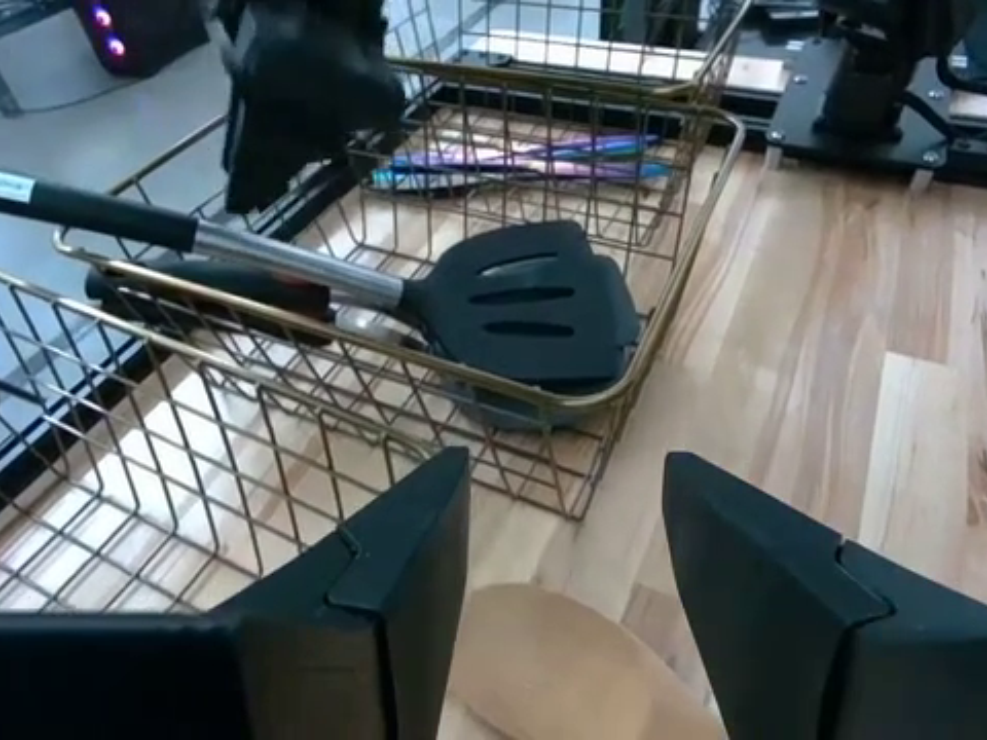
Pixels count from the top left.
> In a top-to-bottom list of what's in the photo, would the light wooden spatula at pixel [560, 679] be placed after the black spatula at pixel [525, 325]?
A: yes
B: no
A: yes
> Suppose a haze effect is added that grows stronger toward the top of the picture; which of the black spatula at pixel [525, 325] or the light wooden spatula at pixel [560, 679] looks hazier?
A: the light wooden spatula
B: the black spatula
B: the black spatula
